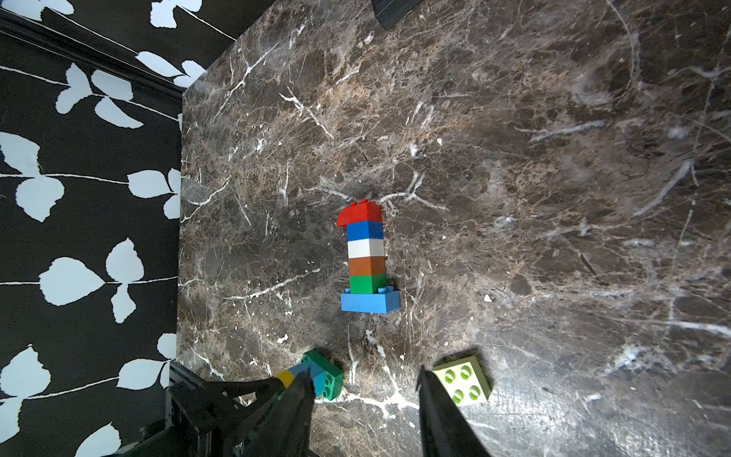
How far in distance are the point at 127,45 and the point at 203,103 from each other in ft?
0.629

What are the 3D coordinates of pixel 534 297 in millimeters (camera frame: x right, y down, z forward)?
(149, 50, 221)

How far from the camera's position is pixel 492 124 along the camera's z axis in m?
0.247

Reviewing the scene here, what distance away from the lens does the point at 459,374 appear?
0.236 metres

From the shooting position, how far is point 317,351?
37.5 cm

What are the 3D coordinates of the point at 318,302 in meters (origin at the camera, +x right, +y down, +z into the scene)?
(-0.064, 0.093, 0.377)

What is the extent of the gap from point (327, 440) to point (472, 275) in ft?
0.973

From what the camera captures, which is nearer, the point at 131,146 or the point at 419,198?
the point at 419,198

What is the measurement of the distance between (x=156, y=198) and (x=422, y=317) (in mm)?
795

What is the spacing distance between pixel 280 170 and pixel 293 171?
0.114 feet

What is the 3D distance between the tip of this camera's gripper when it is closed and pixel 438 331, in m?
0.197

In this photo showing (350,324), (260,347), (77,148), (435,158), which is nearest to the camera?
(435,158)

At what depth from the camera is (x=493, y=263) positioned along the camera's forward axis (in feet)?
0.792

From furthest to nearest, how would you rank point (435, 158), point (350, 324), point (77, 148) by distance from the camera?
point (77, 148) → point (350, 324) → point (435, 158)

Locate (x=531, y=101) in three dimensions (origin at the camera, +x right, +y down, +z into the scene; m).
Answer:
(0.151, -0.111, 0.228)

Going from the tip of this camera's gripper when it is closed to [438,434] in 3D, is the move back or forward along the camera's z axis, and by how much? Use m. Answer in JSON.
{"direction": "back", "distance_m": 0.026}

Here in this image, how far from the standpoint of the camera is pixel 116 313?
64.1 centimetres

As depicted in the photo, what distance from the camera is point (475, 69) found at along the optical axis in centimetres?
25.7

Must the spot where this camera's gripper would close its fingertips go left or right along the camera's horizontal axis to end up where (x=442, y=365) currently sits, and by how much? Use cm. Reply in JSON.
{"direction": "right", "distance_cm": 8.0}

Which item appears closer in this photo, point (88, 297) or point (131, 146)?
point (88, 297)

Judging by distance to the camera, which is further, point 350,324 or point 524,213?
point 350,324

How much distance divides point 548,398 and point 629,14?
0.938 ft

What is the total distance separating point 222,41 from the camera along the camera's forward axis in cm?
60.9

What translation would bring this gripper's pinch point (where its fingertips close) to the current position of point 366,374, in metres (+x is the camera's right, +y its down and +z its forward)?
(0.005, 0.113, 0.226)

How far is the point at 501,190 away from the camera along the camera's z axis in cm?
24.0

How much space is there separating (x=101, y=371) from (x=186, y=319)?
8.08 inches

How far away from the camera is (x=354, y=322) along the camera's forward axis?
13.28 inches
